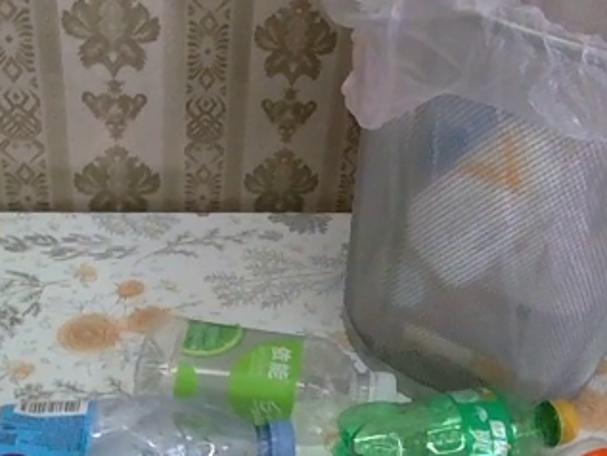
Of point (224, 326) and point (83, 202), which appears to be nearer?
point (224, 326)

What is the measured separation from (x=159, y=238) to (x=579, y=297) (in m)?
0.36

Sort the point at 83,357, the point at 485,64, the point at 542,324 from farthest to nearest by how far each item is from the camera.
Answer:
the point at 83,357 > the point at 542,324 > the point at 485,64

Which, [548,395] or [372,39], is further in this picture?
[548,395]

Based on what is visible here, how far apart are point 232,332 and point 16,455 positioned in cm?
14.0

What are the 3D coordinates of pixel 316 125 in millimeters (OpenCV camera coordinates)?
(14, -91, 688)

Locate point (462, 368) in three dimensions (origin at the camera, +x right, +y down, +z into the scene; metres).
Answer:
(0.108, 0.095, 0.492)

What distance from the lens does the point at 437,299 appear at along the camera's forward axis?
0.47 metres

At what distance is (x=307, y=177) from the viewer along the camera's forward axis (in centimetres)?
71.6

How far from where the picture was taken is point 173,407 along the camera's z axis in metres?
0.45

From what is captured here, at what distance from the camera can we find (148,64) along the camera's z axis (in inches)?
24.72

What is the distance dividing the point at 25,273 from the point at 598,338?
1.396ft

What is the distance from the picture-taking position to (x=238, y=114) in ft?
2.19

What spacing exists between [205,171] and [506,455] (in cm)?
38.0

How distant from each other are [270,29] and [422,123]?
0.27 metres

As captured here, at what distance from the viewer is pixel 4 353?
53.0 centimetres

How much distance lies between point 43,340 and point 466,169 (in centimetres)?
32.0

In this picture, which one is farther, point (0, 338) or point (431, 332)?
point (0, 338)

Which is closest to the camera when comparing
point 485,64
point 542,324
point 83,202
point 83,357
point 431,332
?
point 485,64

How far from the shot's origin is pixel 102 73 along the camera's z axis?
62.5 centimetres

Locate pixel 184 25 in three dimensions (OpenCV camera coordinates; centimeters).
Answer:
(-8.9, -15.6, 61.7)

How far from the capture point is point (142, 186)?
687 millimetres

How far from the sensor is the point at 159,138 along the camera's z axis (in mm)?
666
